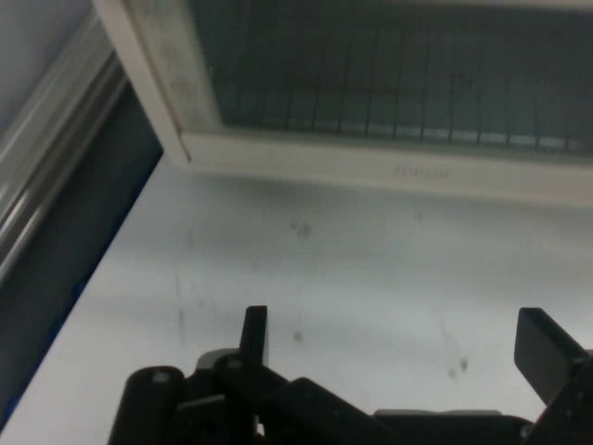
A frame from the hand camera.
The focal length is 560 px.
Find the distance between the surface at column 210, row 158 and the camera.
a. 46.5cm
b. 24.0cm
a

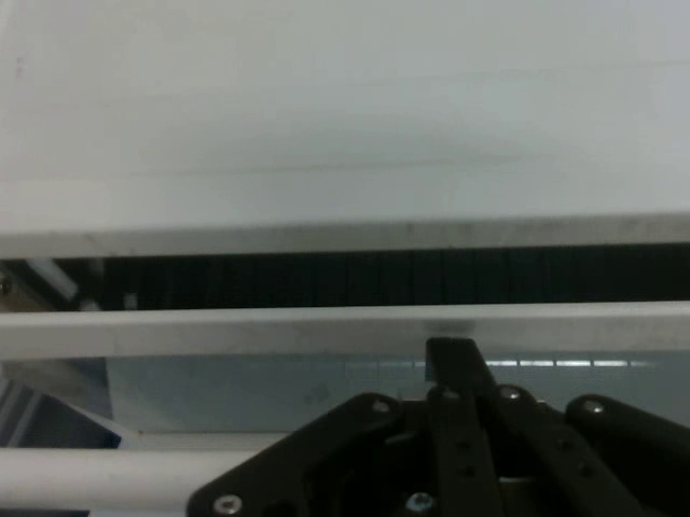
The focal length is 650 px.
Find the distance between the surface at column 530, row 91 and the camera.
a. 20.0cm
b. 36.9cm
a

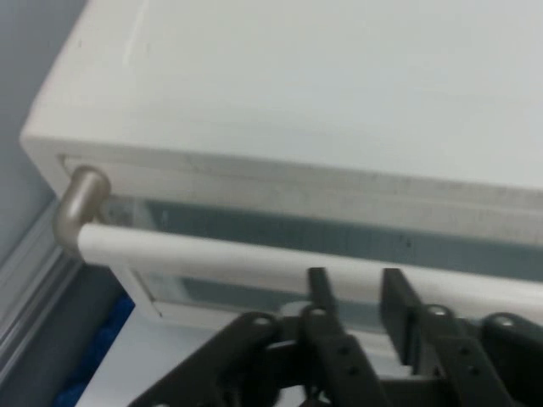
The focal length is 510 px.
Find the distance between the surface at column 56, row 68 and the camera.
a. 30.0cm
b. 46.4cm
a

